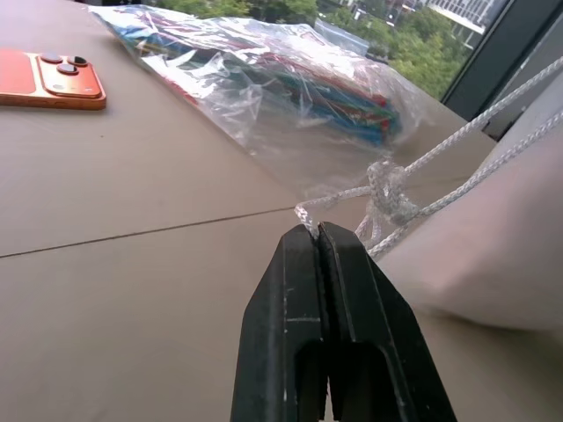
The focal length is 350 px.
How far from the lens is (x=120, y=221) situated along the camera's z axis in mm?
197

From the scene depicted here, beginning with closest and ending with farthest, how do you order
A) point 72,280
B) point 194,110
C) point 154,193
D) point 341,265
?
point 341,265, point 72,280, point 154,193, point 194,110

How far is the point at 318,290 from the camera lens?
0.222 feet

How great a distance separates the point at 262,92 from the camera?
35.2 cm

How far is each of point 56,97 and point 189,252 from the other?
17.3cm

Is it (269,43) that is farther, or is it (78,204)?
(269,43)

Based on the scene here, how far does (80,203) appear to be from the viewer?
197 millimetres

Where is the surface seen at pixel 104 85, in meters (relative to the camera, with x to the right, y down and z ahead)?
(-0.160, -0.115, 0.310)

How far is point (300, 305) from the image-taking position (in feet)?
0.209

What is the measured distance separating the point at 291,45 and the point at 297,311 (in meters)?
0.434

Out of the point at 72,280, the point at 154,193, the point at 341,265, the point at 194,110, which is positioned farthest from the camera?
the point at 194,110

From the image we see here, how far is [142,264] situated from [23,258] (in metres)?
0.053

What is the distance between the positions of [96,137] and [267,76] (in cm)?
18.2

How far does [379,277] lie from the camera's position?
7.0 cm

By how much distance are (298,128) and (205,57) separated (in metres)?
0.123

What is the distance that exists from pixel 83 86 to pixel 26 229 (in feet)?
0.522

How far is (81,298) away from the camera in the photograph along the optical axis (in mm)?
155

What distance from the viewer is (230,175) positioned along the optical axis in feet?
0.880

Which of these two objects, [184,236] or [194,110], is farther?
[194,110]

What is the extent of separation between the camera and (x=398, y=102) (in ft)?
1.499

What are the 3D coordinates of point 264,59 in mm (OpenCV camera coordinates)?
(-17, -164, 368)

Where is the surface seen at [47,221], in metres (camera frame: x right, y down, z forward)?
(-0.122, 0.005, 0.179)

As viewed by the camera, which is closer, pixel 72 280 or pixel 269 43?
pixel 72 280
